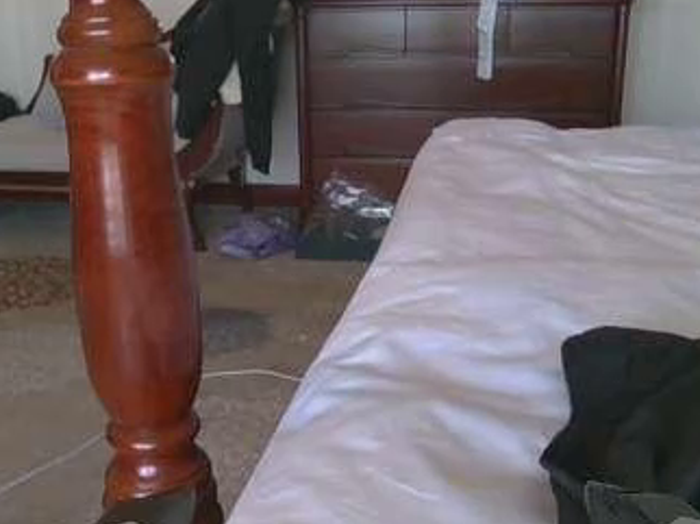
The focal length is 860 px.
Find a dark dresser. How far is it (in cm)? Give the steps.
Pixel: (383, 59)
Edges: (301, 105), (620, 102)
Size in the image = √((620 − 301)² + (105 − 102)²) = 319 px
True size ≈ 114.2 cm
Distance = focal length × true size / size in the image = 860 × 114.2 / 319 = 307.9 cm
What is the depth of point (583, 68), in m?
2.969
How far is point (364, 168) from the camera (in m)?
3.206
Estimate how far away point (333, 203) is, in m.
3.178
